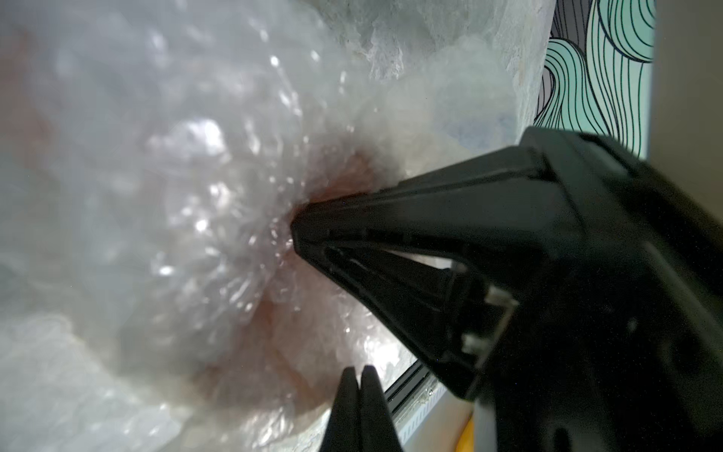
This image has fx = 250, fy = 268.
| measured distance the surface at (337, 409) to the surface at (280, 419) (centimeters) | 3.7 |
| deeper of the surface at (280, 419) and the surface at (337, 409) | surface at (280, 419) |
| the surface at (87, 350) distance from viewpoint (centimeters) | 11.3 |
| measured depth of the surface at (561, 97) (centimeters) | 57.0 |
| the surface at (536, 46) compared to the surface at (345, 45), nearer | surface at (345, 45) |
